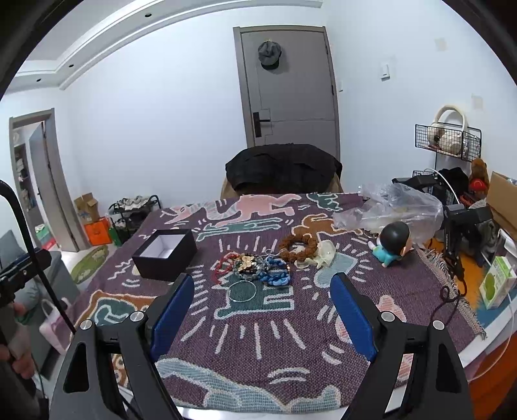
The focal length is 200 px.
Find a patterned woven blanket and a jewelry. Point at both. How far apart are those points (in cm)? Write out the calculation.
Patterned woven blanket: at (277, 352), depth ≈ 22.0 cm
Jewelry: at (311, 242), depth ≈ 41.0 cm
Gap across the image ≈ 15.2 cm
Depth gap = 41.0 − 22.0 = 19.0 cm
Straight-line distance = √(gap across the image² + depth gap²) = √(15.2² + 19.0²) = 24.3 cm
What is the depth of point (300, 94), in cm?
152.2
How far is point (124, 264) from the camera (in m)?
0.42
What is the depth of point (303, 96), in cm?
153.3
